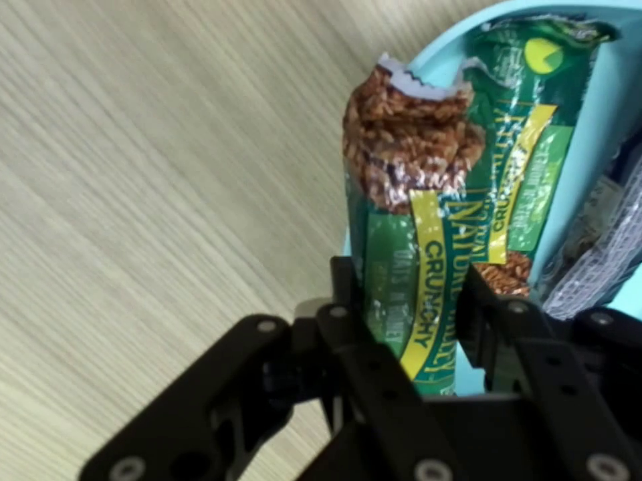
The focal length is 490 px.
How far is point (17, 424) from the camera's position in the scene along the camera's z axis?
26.4 cm

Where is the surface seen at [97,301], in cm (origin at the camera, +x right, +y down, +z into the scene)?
(-10.8, 3.0, 23.4)

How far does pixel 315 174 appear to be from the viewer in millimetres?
215

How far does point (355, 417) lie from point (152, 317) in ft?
0.58

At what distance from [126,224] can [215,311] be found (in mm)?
60

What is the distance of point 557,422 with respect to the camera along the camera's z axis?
0.08m

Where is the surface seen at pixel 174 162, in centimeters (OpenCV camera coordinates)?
(-6.2, -3.3, 20.7)

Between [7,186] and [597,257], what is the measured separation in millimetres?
257

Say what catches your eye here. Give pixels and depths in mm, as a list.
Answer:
- table [146,233]: 221 mm
- long granola bar [414,230]: 136 mm
- matching bar [538,153]: 196 mm

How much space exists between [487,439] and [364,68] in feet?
0.50

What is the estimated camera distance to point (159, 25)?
18.4 centimetres

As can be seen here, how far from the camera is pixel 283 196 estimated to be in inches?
8.59

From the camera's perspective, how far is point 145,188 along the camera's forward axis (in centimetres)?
21.1

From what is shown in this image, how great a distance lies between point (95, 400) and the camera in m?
0.26

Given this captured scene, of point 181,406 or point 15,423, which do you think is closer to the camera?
point 181,406

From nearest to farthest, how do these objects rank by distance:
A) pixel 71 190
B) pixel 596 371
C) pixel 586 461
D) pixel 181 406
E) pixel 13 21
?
1. pixel 586 461
2. pixel 181 406
3. pixel 596 371
4. pixel 13 21
5. pixel 71 190

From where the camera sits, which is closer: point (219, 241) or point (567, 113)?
point (567, 113)

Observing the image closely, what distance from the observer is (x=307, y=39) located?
0.19 m
